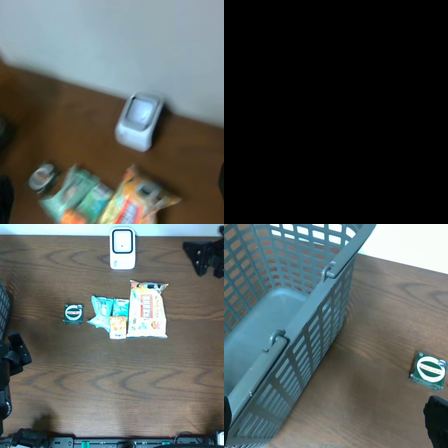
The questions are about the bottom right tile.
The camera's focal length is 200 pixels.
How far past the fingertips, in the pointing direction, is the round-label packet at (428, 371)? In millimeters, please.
About 271 millimeters along the axis.

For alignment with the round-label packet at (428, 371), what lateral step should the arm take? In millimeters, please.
214 millimeters right, roughly.

